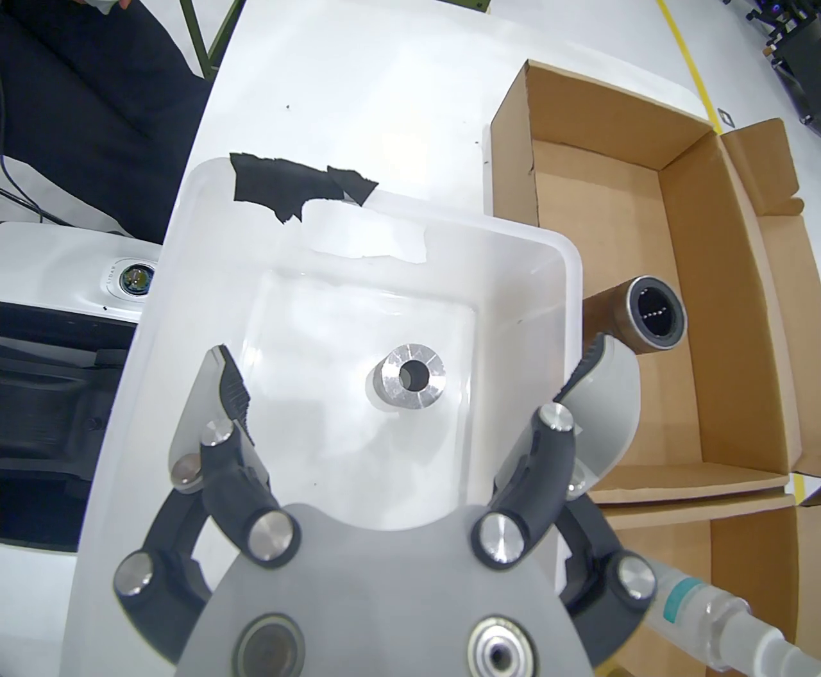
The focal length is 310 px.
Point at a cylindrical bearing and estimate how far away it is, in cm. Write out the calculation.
Pixel: (408, 379)
Endpoints: (409, 343), (409, 408)
Size in the image = 408 - 343 = 65 px
Actual size ≈ 3.7 cm
Distance = focal length × actual size / size in the image = 310 × 3.7 / 65 = 17.6 cm
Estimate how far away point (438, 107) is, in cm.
29.4
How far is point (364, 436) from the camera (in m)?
0.213
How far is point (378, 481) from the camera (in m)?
0.208
